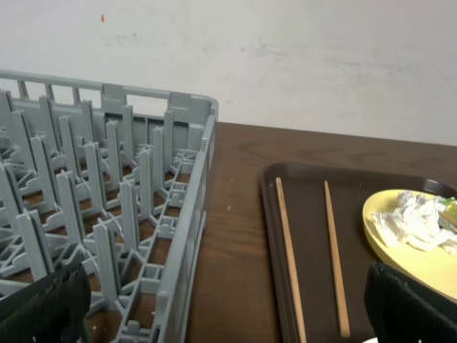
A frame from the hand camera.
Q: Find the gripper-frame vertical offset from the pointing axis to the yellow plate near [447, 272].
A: You'd move 16.9 cm down.
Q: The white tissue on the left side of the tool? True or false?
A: false
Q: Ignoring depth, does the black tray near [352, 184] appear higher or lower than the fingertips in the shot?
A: In the shot, the black tray near [352, 184] appears higher than the fingertips.
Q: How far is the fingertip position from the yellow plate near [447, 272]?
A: The gap is 34.3 cm.
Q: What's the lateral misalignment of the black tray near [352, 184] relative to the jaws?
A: Just about 19.2 cm to the right.
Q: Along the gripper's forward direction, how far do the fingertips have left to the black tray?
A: About 33.9 cm, forward only.
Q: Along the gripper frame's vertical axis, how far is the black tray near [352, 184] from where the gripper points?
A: Shift 14.8 cm down.
